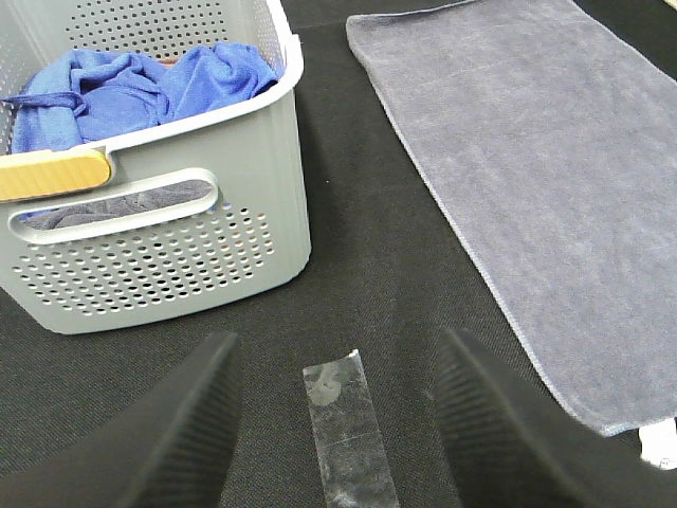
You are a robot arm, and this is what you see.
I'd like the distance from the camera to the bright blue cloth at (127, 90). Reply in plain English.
Somewhere near 0.494 metres.
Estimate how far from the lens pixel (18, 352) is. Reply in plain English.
Close to 0.417 metres.
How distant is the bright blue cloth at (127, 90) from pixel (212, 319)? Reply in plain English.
That's roughly 0.235 metres.
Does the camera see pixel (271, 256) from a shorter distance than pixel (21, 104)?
yes
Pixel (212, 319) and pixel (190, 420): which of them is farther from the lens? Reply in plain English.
pixel (212, 319)
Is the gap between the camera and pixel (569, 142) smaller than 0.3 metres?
no
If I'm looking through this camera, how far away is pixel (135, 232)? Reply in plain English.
Roughly 0.340 metres from the viewpoint.
